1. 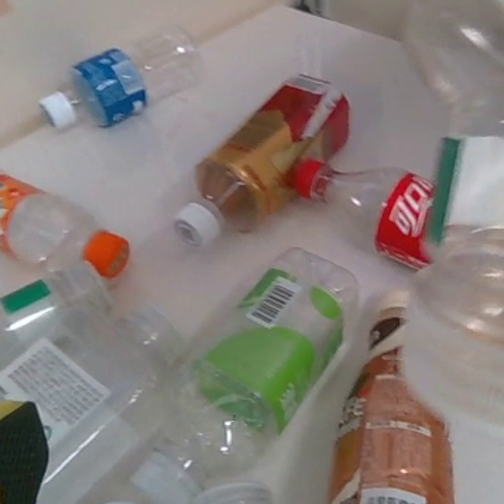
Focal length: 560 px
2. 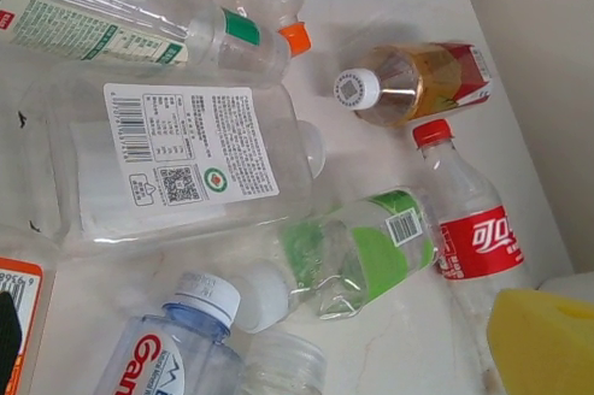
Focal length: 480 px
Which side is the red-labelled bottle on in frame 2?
right
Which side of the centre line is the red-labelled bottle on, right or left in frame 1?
right
